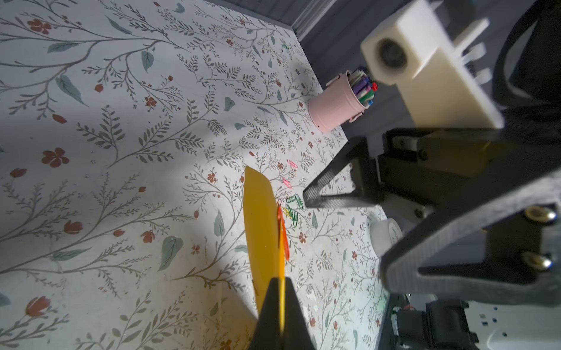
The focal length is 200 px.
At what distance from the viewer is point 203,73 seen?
1.047 ft

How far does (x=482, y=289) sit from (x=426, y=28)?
12.7 centimetres

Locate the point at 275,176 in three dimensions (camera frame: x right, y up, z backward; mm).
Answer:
(-10, -3, -352)

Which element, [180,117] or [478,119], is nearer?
[478,119]

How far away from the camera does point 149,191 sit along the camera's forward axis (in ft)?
0.702

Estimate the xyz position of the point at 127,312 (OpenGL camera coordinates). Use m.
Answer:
(-0.134, -0.113, -0.172)

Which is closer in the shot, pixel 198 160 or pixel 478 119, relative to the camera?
pixel 478 119

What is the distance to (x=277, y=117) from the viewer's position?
1.360 feet

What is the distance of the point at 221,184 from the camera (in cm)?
27.6

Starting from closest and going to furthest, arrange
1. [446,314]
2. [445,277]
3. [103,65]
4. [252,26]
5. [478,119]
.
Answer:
[445,277] → [478,119] → [103,65] → [446,314] → [252,26]

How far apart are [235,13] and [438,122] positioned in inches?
18.52

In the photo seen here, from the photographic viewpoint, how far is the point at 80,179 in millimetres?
180

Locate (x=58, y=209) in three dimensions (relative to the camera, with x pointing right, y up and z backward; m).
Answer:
(-0.187, -0.027, -0.165)

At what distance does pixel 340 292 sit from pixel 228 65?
1.445 ft

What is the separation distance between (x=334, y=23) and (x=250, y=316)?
2.413ft

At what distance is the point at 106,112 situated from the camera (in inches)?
8.30

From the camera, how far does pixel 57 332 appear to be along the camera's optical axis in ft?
0.475

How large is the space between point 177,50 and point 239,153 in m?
0.172

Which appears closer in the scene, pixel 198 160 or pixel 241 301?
pixel 241 301

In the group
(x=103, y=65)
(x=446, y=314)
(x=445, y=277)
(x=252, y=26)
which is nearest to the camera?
(x=445, y=277)

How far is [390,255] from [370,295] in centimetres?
41.3

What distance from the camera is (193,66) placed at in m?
0.310

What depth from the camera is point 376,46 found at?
124mm
